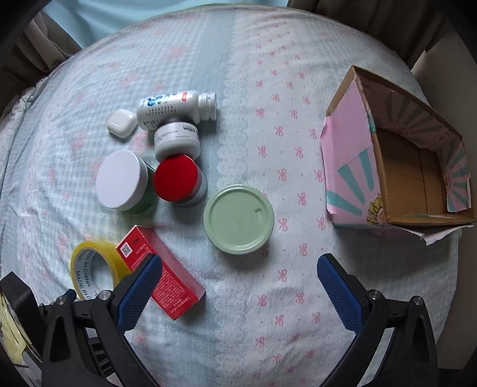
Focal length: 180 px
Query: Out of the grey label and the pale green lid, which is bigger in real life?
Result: The pale green lid.
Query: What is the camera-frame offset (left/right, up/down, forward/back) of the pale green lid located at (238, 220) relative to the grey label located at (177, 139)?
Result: Right 6.5 centimetres, then down 8.4 centimetres, then back 0.3 centimetres.
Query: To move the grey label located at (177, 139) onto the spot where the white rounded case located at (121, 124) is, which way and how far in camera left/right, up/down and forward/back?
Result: Left 11.4 centimetres, then up 5.2 centimetres, then forward 3.9 centimetres.
